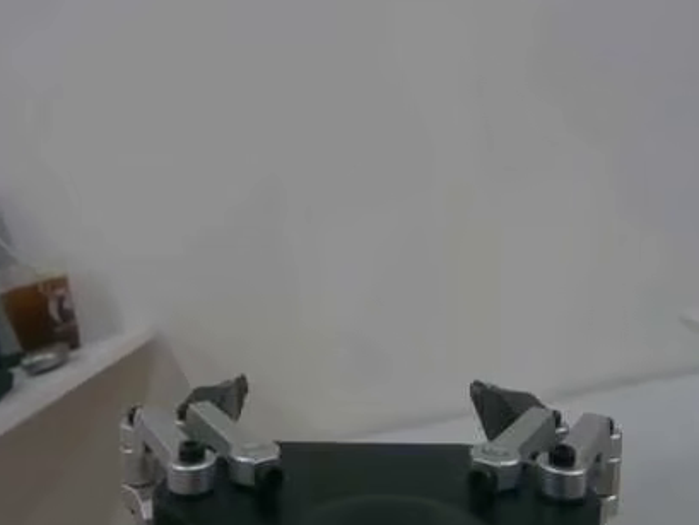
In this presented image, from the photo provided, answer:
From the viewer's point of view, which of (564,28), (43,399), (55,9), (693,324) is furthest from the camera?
(55,9)

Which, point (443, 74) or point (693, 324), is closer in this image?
point (693, 324)

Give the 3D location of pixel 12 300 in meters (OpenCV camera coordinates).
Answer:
(-0.415, 0.046, 0.682)

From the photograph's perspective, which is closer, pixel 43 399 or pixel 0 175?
pixel 43 399

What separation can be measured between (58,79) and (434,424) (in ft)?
2.183

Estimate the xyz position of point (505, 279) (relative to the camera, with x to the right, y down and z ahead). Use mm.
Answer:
(186, 20, 678)

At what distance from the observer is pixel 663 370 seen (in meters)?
0.656

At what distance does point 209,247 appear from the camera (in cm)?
73.6

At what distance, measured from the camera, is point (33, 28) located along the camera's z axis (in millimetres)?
734

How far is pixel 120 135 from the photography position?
0.736 metres

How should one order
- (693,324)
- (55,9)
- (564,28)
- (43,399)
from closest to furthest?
1. (693,324)
2. (43,399)
3. (564,28)
4. (55,9)

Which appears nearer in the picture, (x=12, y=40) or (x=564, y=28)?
(x=564, y=28)

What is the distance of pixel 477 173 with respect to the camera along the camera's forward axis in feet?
2.186

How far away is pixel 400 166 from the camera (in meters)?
0.680

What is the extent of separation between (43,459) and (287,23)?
719 mm

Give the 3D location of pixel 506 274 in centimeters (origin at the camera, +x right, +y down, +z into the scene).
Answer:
(18.8, 1.4, 67.7)

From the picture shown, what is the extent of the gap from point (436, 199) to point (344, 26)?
0.235 m

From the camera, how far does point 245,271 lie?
73.2cm

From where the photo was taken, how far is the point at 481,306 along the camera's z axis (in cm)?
68.6

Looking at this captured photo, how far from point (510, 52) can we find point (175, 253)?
0.487m

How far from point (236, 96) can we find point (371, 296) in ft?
0.995

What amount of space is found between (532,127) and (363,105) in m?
0.200

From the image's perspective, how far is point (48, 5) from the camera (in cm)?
72.6
